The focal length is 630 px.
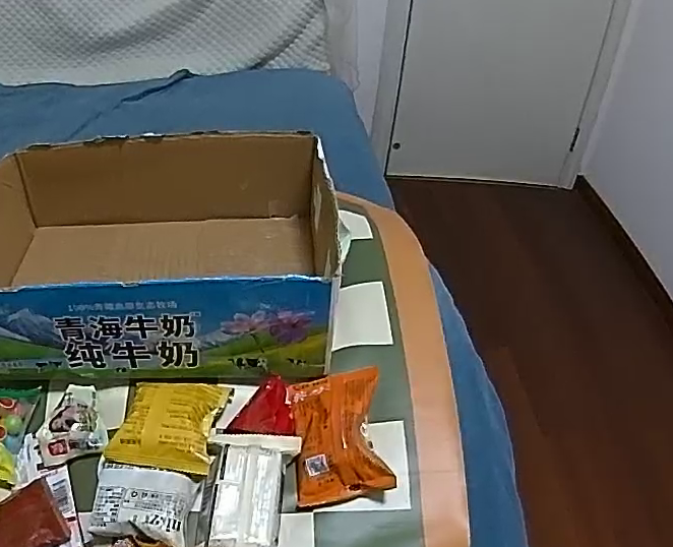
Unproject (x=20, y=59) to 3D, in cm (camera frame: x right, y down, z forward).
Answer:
(-90.8, -70.4, 168.0)

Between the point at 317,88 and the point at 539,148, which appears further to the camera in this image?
the point at 539,148

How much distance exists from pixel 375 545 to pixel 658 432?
5.077ft

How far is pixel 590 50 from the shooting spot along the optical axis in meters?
2.06

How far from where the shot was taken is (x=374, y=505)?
558mm

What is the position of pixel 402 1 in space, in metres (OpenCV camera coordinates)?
(0.237, -0.881, 1.891)

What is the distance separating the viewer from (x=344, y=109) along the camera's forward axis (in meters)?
1.77

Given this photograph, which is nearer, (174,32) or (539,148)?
(174,32)

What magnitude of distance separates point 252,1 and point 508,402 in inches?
53.25

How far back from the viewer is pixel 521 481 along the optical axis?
153.6 cm

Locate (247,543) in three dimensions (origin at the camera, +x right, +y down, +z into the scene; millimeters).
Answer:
(-73, 228, 496)

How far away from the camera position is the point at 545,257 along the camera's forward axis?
217.9 centimetres

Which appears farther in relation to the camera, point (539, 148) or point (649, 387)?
point (539, 148)

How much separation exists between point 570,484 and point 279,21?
1.53 m

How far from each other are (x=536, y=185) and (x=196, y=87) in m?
1.42

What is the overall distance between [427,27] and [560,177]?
34.61 inches

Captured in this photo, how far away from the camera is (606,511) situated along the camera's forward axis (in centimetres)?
150.6

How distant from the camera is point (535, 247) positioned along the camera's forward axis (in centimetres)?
220.8

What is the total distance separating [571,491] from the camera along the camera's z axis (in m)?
1.53

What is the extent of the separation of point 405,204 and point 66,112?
1183 millimetres

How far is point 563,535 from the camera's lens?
4.724 feet
